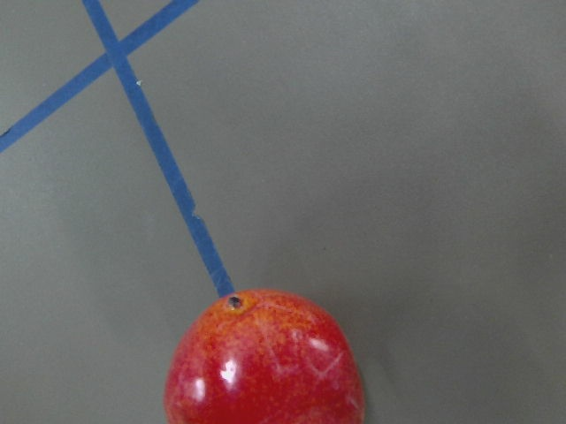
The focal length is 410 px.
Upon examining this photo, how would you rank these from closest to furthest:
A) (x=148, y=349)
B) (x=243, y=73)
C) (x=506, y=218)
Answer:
(x=506, y=218) → (x=243, y=73) → (x=148, y=349)

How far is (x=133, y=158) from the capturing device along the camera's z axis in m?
0.23

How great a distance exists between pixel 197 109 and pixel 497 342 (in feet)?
0.61

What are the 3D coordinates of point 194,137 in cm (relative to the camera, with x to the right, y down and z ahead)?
(-4.8, -4.0, 22.1)

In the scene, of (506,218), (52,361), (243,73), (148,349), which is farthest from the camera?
(52,361)

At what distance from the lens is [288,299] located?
0.17 m

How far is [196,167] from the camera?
221 mm

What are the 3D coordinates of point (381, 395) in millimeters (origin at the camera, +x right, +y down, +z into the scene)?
(47, 88, 195)

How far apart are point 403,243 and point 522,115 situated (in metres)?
0.07

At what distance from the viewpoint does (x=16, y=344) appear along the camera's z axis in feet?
0.86

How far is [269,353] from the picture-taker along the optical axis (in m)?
0.15

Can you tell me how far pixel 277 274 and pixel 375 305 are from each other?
51 millimetres

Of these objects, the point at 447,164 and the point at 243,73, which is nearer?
the point at 447,164

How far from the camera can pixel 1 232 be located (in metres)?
0.27

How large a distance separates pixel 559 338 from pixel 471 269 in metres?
0.04

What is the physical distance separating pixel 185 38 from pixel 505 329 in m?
0.21

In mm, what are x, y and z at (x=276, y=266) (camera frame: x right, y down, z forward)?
(-3, 29, 209)

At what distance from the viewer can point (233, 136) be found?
0.21m

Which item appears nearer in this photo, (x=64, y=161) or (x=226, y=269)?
(x=226, y=269)

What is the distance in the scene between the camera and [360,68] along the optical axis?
19.5 centimetres

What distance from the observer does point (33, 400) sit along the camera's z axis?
260mm

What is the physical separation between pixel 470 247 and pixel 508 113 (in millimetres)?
61

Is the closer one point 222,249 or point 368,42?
point 368,42
